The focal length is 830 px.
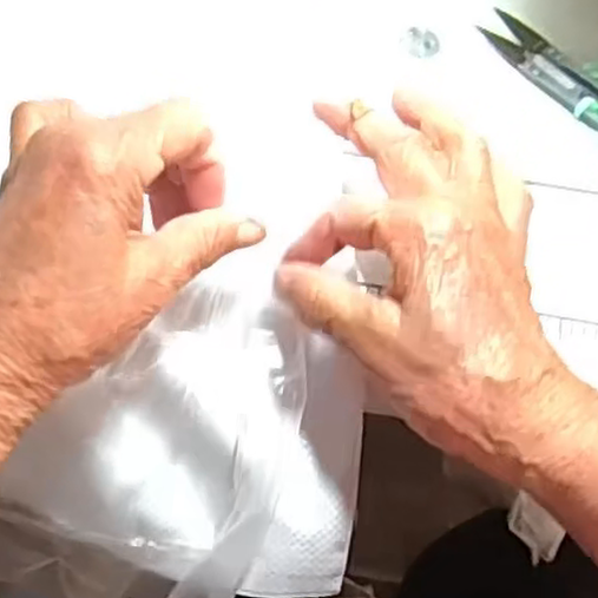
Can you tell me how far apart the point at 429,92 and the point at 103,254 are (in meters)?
0.211

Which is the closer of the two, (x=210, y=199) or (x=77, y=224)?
(x=77, y=224)

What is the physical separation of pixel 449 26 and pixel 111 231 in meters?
0.234

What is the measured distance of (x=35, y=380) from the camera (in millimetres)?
257

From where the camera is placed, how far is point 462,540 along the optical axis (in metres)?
0.612

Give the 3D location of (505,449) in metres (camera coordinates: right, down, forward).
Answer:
(0.068, 0.050, 0.272)

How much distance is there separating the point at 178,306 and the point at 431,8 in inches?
8.17

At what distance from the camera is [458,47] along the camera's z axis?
42.0 centimetres

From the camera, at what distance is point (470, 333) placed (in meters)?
0.275

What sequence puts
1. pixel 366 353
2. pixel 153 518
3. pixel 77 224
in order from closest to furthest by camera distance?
pixel 77 224 < pixel 366 353 < pixel 153 518

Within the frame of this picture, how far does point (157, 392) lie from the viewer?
0.323 meters

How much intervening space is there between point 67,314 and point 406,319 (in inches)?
4.35

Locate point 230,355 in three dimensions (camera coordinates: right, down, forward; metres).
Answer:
(-0.028, 0.024, 0.337)

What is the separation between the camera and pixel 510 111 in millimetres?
403

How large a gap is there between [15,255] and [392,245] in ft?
0.403

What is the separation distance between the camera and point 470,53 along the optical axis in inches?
16.47

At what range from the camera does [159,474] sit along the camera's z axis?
328 millimetres

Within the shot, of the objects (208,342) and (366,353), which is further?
(208,342)

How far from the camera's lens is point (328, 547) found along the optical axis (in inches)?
12.87

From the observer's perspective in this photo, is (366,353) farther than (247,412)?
No

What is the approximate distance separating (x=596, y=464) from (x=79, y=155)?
189 mm

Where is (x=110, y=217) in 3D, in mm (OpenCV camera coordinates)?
(-59, -25, 262)

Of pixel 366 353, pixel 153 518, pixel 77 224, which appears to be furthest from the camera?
pixel 153 518
